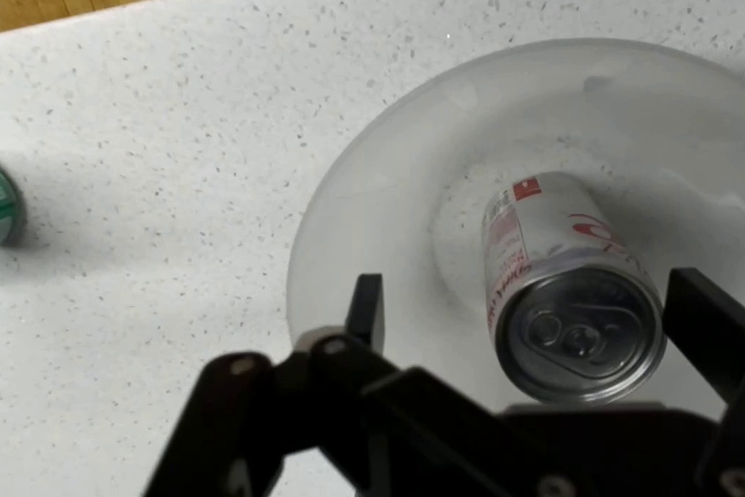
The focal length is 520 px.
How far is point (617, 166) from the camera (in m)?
0.253
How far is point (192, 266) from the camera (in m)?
0.296
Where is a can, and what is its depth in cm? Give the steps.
Pixel: (575, 327)
Edge pixels: (486, 315), (642, 266)
Size in pixels = sqrt((642 - 486)**2 + (315 - 266)**2) = 164 px
Actual size ~ 5.5 cm
Distance = focal length * actual size / size in pixels = 520 * 5.5 / 164 = 17.4 cm
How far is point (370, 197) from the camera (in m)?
0.206
